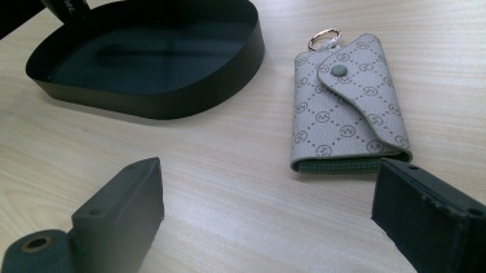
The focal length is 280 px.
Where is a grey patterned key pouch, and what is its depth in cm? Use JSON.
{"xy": [348, 126], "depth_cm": 16.4}
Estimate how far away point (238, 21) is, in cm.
29.8
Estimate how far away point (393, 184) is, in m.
0.086
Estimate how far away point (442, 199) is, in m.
0.069
